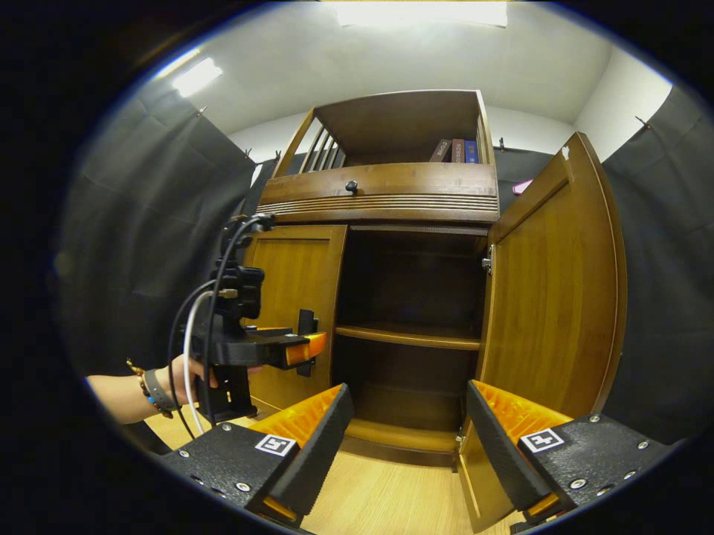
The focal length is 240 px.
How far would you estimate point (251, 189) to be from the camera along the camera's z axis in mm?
1382

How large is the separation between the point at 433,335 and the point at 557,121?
2.525 metres

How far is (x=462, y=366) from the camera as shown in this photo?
662mm

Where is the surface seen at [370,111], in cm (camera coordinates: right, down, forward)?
(1.0, -65.7, 70.8)

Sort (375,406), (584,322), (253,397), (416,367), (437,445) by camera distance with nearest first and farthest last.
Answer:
(584,322) < (437,445) < (253,397) < (375,406) < (416,367)

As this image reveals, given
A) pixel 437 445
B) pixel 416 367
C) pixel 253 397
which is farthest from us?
pixel 416 367

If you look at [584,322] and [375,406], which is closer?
[584,322]

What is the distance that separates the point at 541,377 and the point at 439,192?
1.306 feet

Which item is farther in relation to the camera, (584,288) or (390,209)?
(390,209)

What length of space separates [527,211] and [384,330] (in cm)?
38.7

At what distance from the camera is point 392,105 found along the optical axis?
648 millimetres

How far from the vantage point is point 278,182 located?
0.603 meters

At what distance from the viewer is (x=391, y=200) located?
456 millimetres

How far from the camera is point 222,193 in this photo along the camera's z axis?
1.177 meters

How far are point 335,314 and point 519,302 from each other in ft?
1.097

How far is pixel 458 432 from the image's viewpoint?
37.4 cm

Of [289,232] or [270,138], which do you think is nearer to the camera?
[289,232]

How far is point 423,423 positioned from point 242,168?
5.686 ft

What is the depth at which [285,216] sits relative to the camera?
0.553m

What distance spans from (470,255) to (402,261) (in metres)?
0.230

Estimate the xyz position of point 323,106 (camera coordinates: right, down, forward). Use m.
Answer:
(-0.171, -0.690, 0.706)

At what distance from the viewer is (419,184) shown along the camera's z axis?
443 millimetres

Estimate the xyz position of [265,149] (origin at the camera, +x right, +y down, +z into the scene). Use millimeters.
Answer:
(-1074, -1427, 2161)
